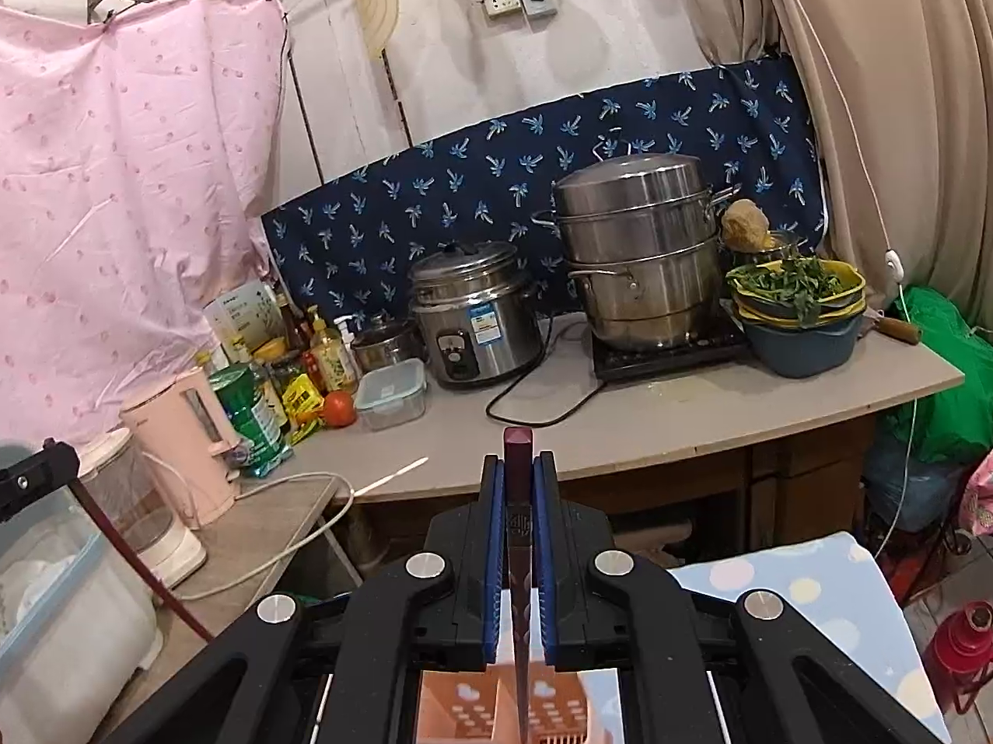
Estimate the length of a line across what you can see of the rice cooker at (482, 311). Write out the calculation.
Physical size ≈ 23.2 cm
Edge pixels: (418, 321), (532, 305)
Apparent size = √((532 - 418)² + (321 - 305)²) = 115 px
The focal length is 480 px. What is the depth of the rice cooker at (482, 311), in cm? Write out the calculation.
Distance = focal length × physical size / apparent size = 480 × 23.2 / 115 = 96.8 cm
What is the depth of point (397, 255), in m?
1.19
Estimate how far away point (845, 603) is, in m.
0.34
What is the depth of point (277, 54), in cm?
104.7
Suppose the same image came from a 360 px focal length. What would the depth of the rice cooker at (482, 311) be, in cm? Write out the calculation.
Distance = focal length × physical size / apparent size = 360 × 23.2 / 115 = 72.6 cm
